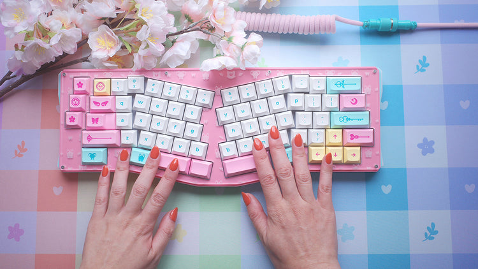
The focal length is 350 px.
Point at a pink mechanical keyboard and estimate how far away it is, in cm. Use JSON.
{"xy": [217, 118], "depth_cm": 38.0}
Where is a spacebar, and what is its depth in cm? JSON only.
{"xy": [239, 166], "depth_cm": 37.4}
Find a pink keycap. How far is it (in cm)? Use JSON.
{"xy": [101, 138], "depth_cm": 37.7}
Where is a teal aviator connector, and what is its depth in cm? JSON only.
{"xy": [389, 24], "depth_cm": 40.5}
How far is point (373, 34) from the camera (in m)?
0.42
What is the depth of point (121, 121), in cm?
37.7
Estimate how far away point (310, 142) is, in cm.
37.8
